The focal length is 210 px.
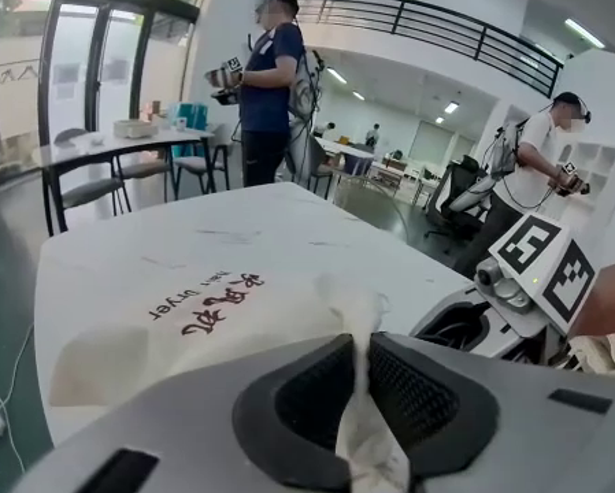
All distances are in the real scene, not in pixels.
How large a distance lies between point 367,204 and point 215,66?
4133 mm

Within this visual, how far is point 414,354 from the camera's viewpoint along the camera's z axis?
0.248 ft

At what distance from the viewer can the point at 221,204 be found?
524 mm

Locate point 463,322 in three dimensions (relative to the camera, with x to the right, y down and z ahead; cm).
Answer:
(16.2, 8.7, 17.5)

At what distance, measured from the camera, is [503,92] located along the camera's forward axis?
189.5cm

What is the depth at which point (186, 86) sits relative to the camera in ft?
10.90

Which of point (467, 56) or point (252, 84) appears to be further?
point (467, 56)

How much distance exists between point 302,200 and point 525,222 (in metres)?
0.56

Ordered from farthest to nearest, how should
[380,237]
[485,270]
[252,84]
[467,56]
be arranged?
[467,56]
[252,84]
[380,237]
[485,270]

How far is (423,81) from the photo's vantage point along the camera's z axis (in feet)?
9.65

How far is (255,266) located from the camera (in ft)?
1.21

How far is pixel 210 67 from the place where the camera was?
3.23 m

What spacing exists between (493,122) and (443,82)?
1.25m

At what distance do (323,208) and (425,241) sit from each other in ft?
7.32

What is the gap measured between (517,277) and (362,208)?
3014mm

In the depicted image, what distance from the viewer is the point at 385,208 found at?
3.15 m

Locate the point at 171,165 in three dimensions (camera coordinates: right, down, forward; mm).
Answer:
(-1262, -704, 1724)

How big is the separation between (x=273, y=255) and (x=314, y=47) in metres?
4.85

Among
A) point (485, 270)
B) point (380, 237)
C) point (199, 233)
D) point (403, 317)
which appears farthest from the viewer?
point (380, 237)

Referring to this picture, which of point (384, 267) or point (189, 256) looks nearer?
point (189, 256)

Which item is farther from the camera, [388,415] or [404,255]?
[404,255]

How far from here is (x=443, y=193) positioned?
240.6 centimetres

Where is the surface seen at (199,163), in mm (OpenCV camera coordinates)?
(-997, -717, 1754)
